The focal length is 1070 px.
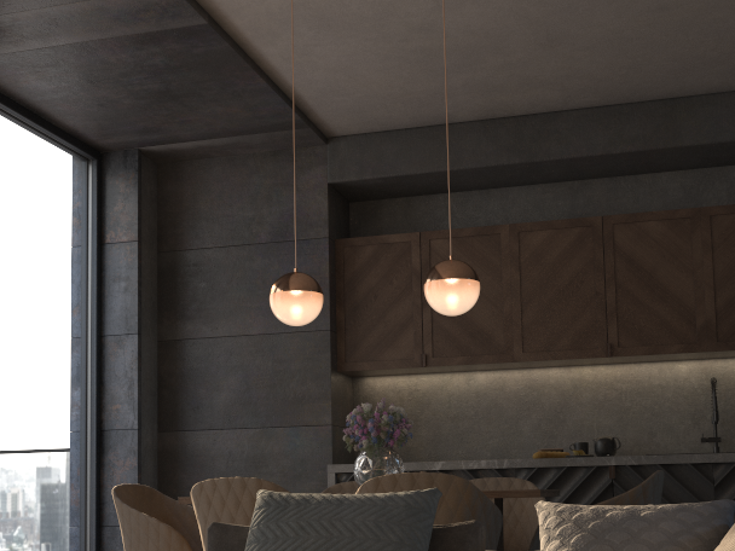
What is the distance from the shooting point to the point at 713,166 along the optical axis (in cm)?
676

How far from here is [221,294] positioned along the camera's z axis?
6974 mm

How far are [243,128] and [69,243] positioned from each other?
1.28m

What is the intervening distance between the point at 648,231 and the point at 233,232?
2.62 meters

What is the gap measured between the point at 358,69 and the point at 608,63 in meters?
1.35

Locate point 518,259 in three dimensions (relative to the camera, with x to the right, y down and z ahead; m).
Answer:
(0.93, -0.10, 6.64)

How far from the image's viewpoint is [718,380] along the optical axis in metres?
6.52

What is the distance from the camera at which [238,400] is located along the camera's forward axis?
22.3ft

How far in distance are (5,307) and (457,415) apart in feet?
9.41

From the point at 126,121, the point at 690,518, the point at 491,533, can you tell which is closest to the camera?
the point at 690,518

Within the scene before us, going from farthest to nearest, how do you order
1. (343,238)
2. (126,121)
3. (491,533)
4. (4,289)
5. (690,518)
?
1. (343,238)
2. (126,121)
3. (4,289)
4. (491,533)
5. (690,518)

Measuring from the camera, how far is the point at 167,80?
19.3ft

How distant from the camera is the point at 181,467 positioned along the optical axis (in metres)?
6.82

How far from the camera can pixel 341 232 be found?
281 inches

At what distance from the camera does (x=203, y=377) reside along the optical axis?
6.90 metres

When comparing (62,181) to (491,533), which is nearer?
(491,533)

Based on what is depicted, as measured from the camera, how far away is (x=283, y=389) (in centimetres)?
674

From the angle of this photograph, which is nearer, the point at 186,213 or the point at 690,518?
the point at 690,518

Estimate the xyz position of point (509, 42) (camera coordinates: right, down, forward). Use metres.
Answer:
(0.73, -1.18, 5.63)

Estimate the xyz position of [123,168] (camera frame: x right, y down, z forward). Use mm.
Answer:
(-1565, -680, 6958)

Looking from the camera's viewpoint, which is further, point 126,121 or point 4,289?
point 126,121

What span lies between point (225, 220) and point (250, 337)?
80 cm

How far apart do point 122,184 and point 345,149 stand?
1.44 m
